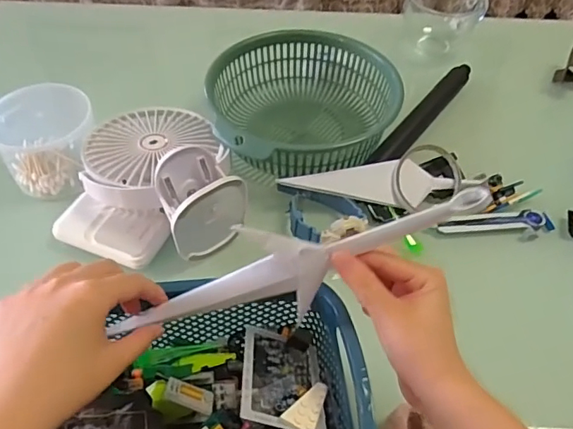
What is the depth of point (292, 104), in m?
0.571
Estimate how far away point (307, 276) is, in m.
0.319
